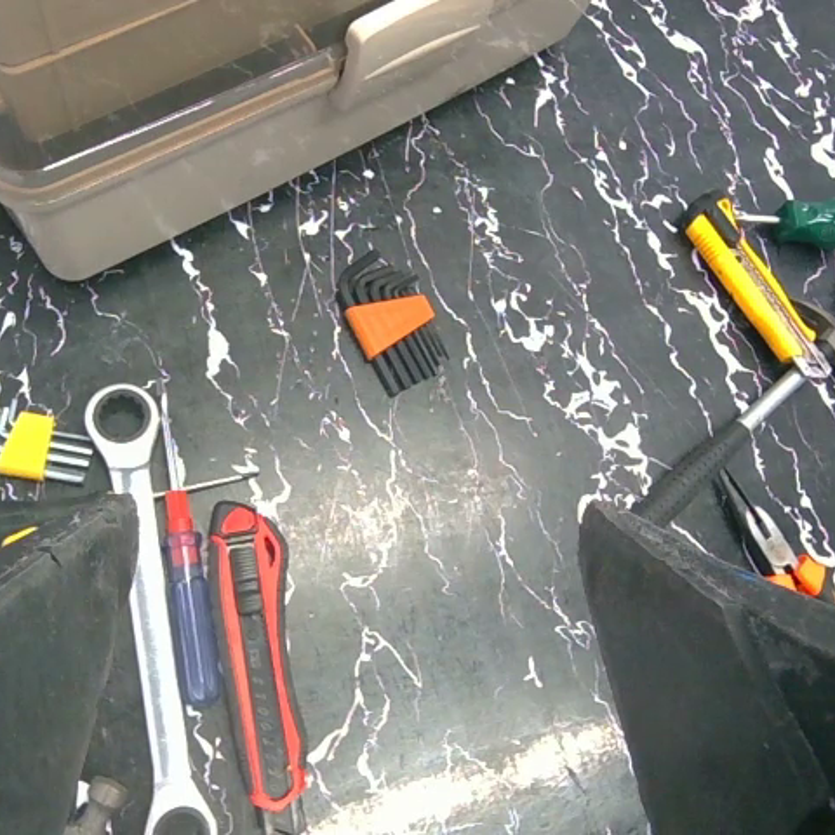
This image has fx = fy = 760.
**Question:** Report fingertip-to-toolbox at (x=133, y=112) range.
**Answer:** 24.0cm

**Question:** Quick one: depth of the red utility knife at (x=249, y=548)?
**Answer:** 37.5cm

**Question:** How far is the screwdriver at (x=183, y=538) from where the fingertips are?
**Answer:** 24.2cm

